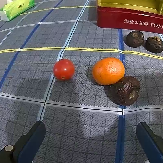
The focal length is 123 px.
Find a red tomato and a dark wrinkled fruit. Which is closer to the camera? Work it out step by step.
Red tomato: at (64, 69), depth ≈ 15.8 cm
Dark wrinkled fruit: at (125, 91), depth ≈ 13.3 cm
Compare the depths: 13.3 < 15.8
Answer: dark wrinkled fruit
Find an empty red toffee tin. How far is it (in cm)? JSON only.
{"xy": [142, 17], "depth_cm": 21.3}
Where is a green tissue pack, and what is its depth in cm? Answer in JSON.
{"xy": [17, 6], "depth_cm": 31.7}
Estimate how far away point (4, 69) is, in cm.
19.8
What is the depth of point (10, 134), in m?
0.14
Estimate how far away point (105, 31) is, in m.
0.24
